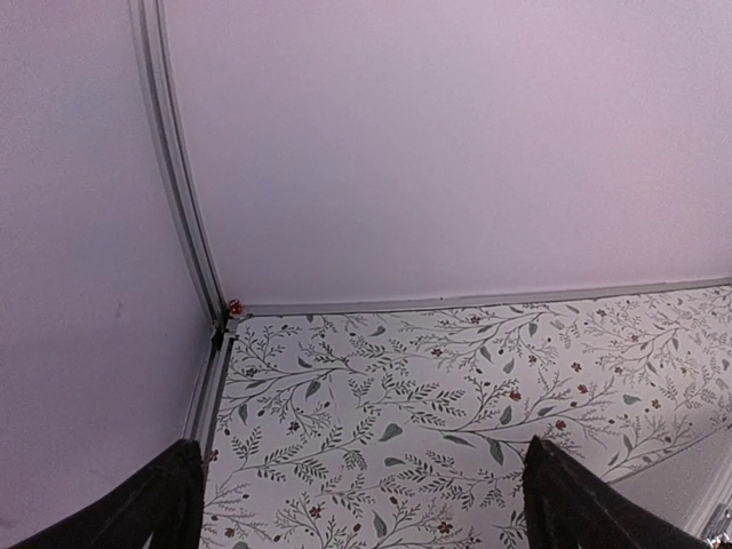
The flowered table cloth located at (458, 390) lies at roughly 19.0 inches from the camera.
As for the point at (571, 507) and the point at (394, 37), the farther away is the point at (394, 37).
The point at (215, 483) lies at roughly 14.9 inches from the camera.
